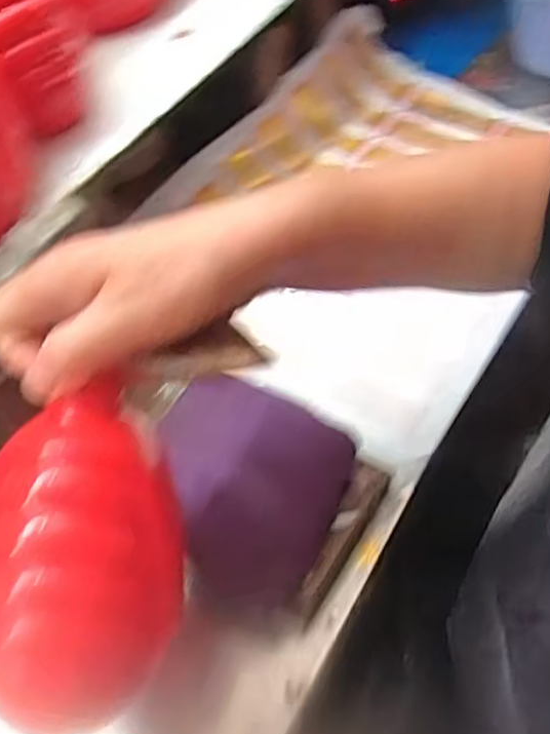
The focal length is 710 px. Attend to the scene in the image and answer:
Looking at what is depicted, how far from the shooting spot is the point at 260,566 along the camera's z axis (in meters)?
0.434

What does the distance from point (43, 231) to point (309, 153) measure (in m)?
0.321

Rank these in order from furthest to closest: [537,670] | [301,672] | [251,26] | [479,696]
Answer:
[251,26] → [301,672] → [479,696] → [537,670]

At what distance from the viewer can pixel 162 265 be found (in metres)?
0.297

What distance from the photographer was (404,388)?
545 mm

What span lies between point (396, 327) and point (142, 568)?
12.00 inches

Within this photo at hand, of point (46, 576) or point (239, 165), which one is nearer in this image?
point (46, 576)

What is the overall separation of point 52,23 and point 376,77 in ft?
1.217

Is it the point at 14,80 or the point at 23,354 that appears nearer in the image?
the point at 23,354

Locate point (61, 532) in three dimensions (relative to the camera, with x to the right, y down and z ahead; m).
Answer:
(-0.084, 0.065, 0.291)

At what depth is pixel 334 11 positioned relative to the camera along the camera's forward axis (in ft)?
2.225

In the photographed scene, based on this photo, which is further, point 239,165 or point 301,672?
point 239,165

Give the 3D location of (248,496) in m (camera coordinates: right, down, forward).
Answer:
(-0.015, 0.076, 0.428)

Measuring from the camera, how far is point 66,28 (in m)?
0.485

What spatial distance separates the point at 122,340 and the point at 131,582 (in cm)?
9.9

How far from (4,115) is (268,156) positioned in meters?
0.253

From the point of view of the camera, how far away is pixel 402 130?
0.696m

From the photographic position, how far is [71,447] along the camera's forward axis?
0.995ft

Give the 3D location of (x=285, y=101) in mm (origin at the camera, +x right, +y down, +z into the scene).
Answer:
(11, -250, 649)

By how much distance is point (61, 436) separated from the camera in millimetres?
305

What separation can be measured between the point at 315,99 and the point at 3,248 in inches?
14.57

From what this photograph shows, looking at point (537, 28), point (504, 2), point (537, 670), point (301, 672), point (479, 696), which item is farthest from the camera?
point (504, 2)

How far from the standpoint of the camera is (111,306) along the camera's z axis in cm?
29.6
